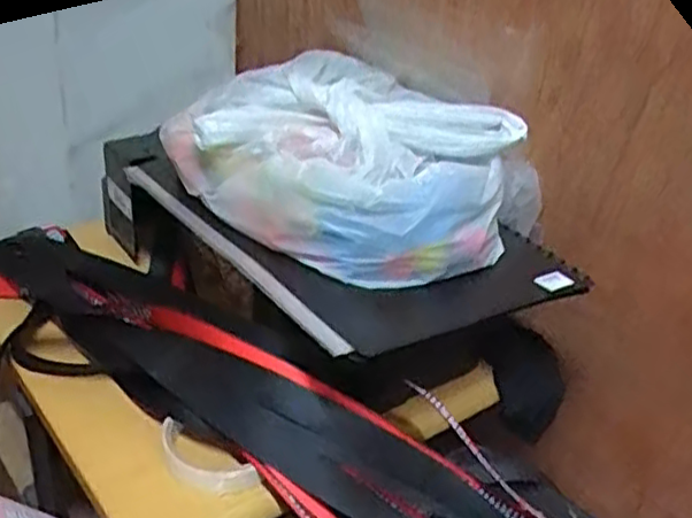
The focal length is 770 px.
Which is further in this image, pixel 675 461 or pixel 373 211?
pixel 675 461

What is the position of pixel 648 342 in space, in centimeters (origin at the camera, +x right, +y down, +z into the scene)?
(26.3, 7.3, 66.9)

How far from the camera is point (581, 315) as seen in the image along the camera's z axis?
2.335 feet

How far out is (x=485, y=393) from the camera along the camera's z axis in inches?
26.38

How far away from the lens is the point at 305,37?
0.94 m

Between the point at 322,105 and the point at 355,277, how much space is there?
0.493 ft

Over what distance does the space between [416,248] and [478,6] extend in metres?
0.30

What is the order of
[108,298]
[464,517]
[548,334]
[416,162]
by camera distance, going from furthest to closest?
1. [548,334]
2. [108,298]
3. [416,162]
4. [464,517]

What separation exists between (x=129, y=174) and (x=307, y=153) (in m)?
0.22

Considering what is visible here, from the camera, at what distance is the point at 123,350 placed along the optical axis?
2.006ft

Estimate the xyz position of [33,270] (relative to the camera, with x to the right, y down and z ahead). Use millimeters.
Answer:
(-310, 11, 758)

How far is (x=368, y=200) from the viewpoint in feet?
1.78

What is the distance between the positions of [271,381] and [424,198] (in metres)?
0.17

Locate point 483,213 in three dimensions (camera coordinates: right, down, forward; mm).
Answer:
(104, -35, 580)

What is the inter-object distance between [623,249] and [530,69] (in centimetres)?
18.1

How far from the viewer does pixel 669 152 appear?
2.025 ft

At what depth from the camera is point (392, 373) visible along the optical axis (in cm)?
63.7

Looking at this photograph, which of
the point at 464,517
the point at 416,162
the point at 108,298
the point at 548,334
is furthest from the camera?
the point at 548,334

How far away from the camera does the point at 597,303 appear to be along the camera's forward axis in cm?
69.9

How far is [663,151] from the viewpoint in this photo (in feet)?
2.04

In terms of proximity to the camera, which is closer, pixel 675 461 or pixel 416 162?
pixel 416 162

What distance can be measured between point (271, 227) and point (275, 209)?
14 mm

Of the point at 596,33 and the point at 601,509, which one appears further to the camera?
the point at 601,509
